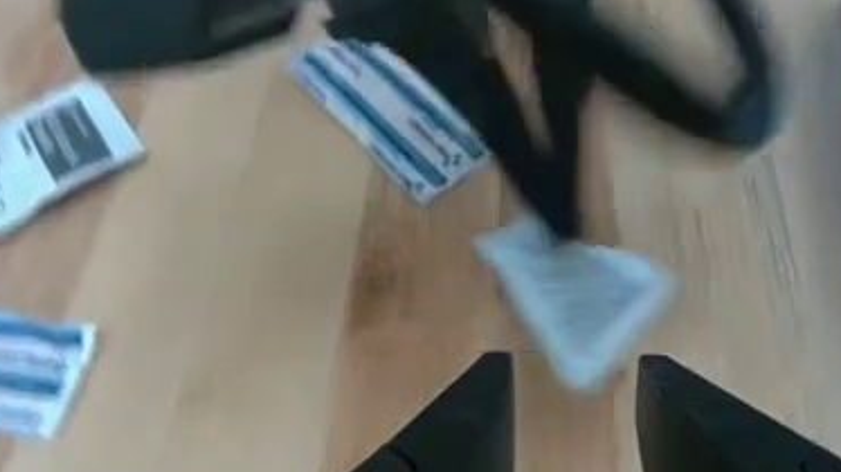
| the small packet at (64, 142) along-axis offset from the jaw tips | 15.8 cm |
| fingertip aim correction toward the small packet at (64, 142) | 16.7 cm left, 0.3 cm up |
